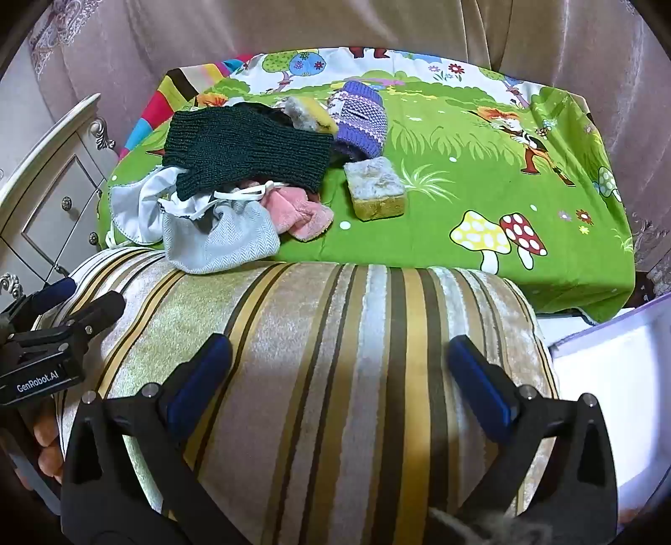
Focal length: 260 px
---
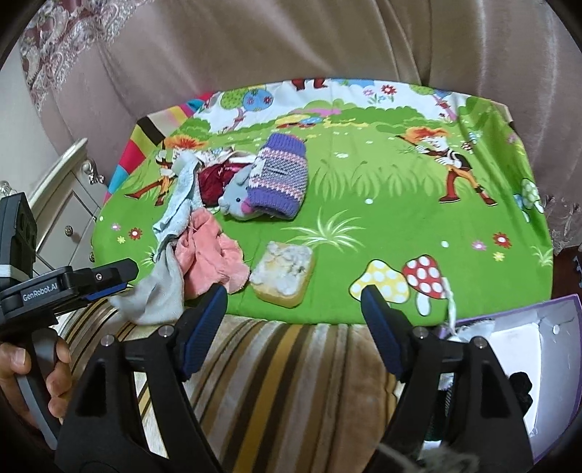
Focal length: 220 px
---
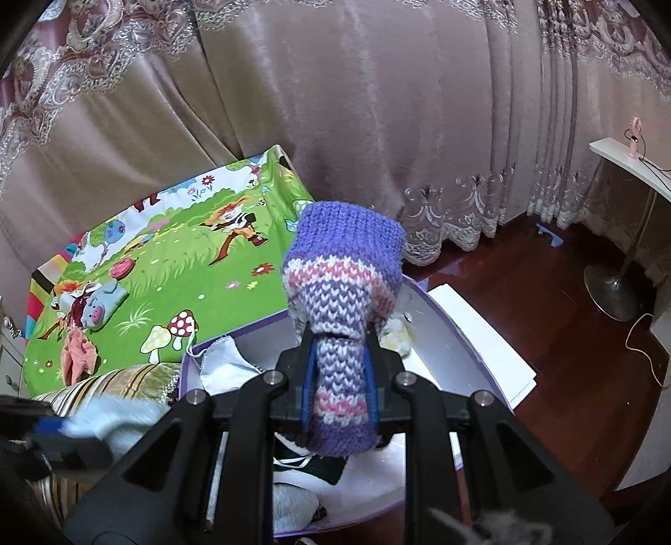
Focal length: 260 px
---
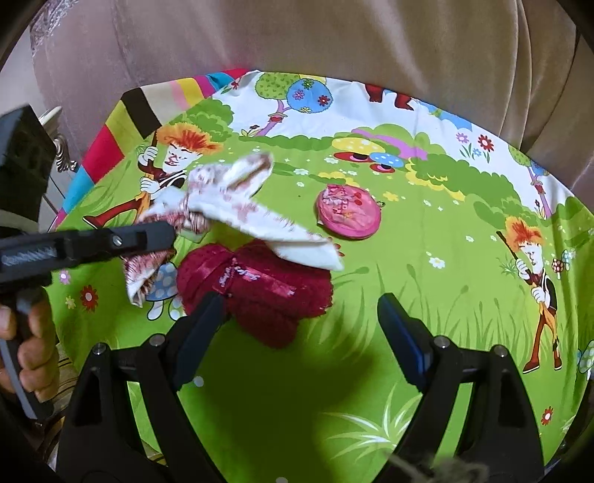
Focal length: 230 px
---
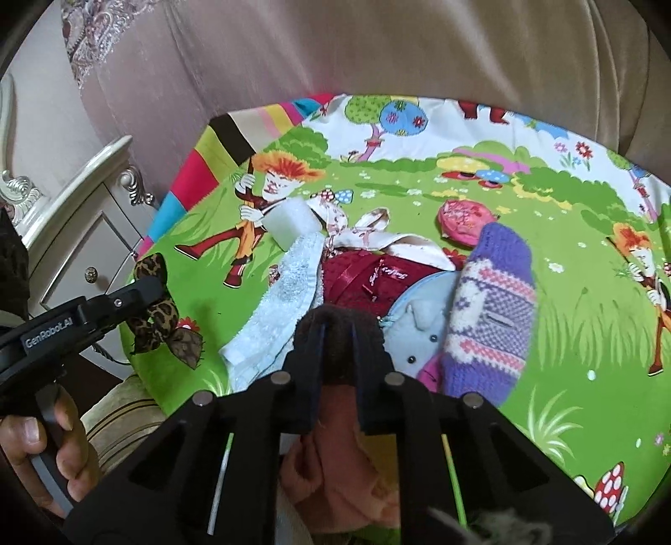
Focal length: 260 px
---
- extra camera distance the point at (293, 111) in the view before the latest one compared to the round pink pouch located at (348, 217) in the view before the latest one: 7.9 inches
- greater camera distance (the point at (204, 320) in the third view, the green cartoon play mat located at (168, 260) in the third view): The green cartoon play mat located at (168, 260) in the third view
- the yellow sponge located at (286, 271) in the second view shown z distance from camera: 8.7 inches
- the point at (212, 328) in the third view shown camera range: 12.2 inches
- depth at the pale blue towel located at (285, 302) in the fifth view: 7.4 inches
